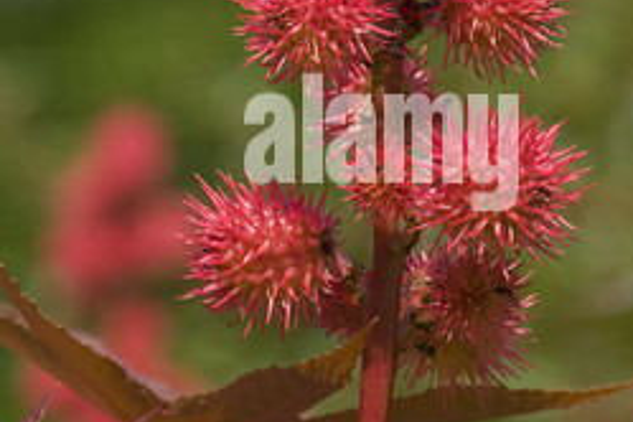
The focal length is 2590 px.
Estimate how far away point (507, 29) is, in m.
0.48
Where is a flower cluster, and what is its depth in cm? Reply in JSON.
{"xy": [387, 156], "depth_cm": 47.1}
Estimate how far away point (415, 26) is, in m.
0.48
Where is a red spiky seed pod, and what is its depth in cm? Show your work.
Location: (260, 252)
Opposite edges: (189, 207), (319, 291)
Size in the image = sqrt((319 - 189)**2 + (291 - 207)**2) = 155 px
Real size ~ 2.9 cm
Depth = focal length * real size / size in the image = 2590 * 2.9 / 155 = 48.5 cm
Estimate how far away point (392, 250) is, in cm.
47.7
